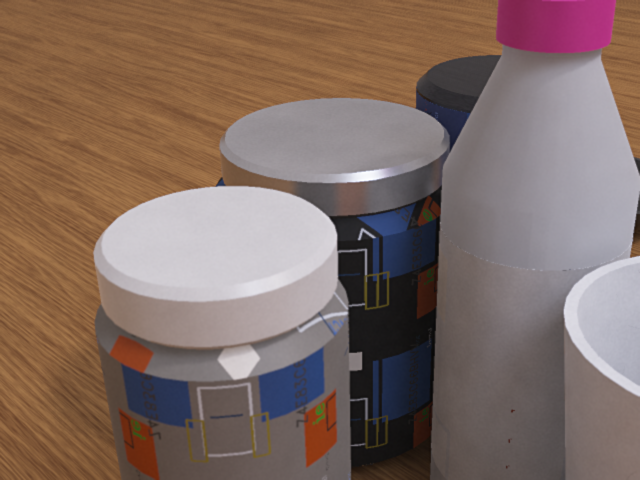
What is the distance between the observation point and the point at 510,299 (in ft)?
0.778

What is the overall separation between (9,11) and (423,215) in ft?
2.988

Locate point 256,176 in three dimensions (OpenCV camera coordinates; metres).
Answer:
(-0.020, -0.020, 0.265)

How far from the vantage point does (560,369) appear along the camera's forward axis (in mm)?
245

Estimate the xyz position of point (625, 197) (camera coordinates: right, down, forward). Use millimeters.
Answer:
(82, -11, 228)

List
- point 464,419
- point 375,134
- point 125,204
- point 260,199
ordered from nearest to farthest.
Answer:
point 260,199
point 464,419
point 375,134
point 125,204

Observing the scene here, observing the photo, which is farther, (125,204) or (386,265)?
(125,204)

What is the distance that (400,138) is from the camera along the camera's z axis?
0.283 meters

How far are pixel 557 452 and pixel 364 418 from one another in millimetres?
66

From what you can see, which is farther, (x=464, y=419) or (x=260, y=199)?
(x=464, y=419)

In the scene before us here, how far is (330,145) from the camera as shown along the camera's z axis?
0.279 m

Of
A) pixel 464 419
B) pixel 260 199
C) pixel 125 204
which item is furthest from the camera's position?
pixel 125 204

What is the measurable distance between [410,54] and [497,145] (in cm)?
60.5

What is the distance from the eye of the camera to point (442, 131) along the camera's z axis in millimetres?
288

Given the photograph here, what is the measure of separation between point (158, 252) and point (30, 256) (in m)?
0.305

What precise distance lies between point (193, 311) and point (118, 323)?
0.071ft

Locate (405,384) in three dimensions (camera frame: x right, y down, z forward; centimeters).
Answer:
(2.9, 5.0, 29.4)

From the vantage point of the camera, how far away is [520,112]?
0.735 feet

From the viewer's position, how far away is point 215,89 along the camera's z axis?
28.72 inches

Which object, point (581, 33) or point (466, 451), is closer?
point (581, 33)

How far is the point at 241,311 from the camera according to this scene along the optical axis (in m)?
0.174

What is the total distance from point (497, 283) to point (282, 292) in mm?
83

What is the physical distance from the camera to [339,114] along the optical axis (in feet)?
1.005
